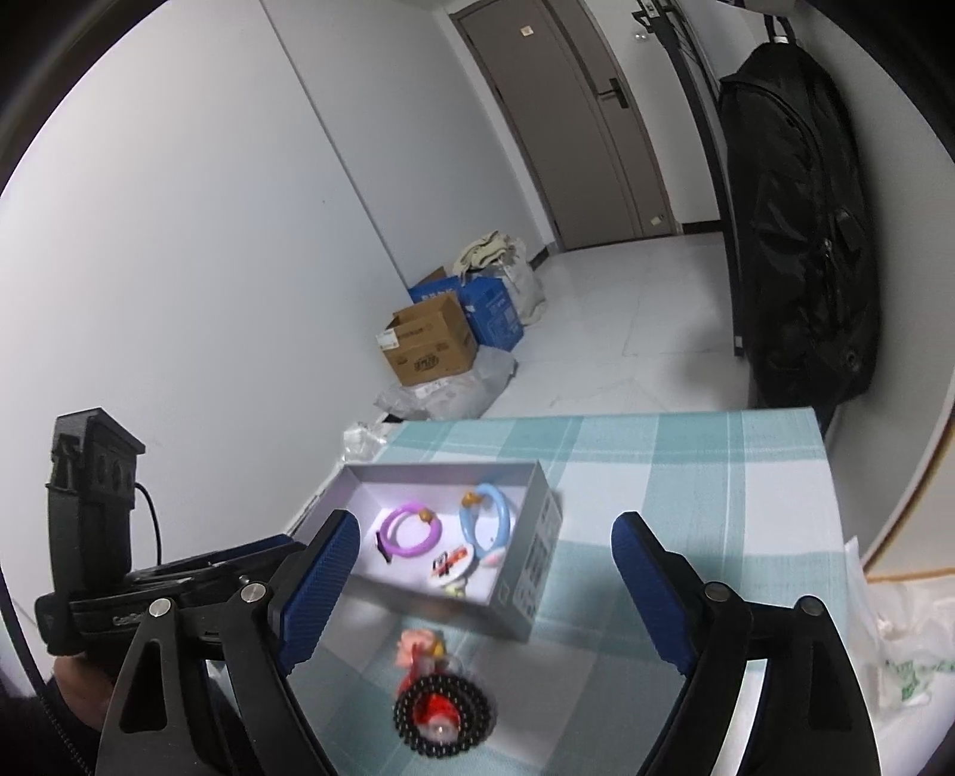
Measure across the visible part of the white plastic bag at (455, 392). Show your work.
Physical span ≈ 42.8 cm
Edge pixels: (400, 417), (515, 365)
Apparent span = sqrt((515 - 400)^2 + (417 - 365)^2) = 126 px
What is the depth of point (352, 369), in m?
1.156
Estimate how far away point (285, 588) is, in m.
0.071
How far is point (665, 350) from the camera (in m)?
1.061
